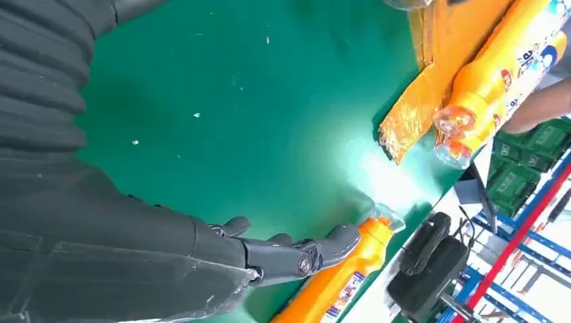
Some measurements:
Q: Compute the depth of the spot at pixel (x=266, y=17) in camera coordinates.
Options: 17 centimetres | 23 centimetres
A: 23 centimetres
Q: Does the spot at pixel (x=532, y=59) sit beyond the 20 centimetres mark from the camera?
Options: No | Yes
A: Yes
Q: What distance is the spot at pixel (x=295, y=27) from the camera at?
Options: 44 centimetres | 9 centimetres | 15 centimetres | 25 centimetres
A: 25 centimetres
